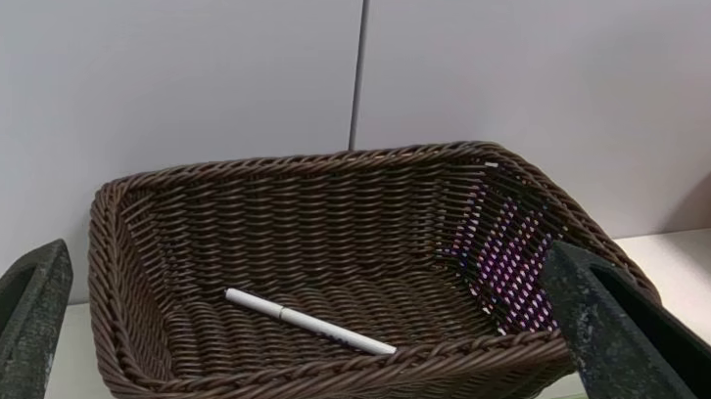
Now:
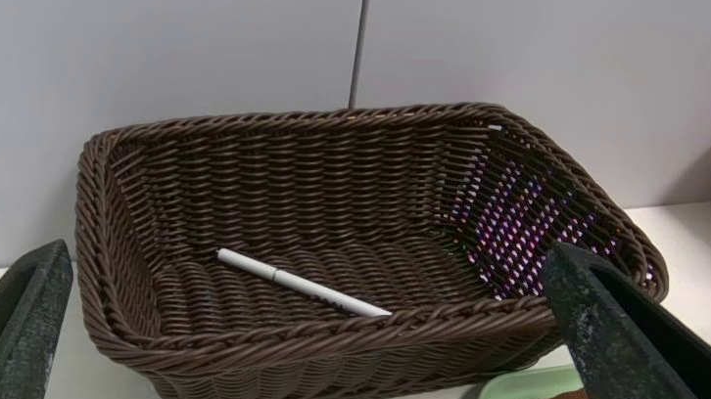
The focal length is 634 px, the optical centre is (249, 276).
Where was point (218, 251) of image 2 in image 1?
[226, 291]
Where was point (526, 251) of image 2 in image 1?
[526, 284]
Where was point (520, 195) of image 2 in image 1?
[518, 229]
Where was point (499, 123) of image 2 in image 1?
[496, 161]
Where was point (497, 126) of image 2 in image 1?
[493, 163]
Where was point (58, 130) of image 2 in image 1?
[70, 179]
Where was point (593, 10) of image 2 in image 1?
[582, 51]
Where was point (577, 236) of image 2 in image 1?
hidden
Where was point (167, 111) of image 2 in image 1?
[175, 159]
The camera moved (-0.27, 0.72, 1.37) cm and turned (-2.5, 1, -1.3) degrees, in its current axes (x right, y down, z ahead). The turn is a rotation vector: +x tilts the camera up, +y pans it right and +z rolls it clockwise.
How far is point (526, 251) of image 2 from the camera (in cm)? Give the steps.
Match in image 1: (526, 284)
Lens distortion: small
Corrected for the turn = (526, 284) rotated by (2.5, -1, 1.3) degrees = (513, 262)
Shift in x = 513 - 526 = -13 px
Pixels from centre = 513 - 249 = 264 px
Depth = (focal length * move right - pixels from centre * move ahead) / shift = (634 * (-0.27) - 264 * 1.37) / (-13) = (-171.18 - 361.68) / (-13) = -532.86 / (-13) = 41.0 cm
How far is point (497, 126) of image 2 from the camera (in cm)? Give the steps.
Match in image 1: (493, 163)
Lens distortion: small
Corrected for the turn = (493, 163) rotated by (2.5, -1, 1.3) degrees = (485, 141)
Shift in y = 141 - 126 = 15 px
Pixels from centre = 141 - 276 = -135 px
Depth = (focal length * move down - pixels from centre * move ahead) / shift = (634 * 0.72 - (-135) * 1.37) / 15 = (456.48 - (-184.95)) / 15 = 641.43 / 15 = 42.8 cm
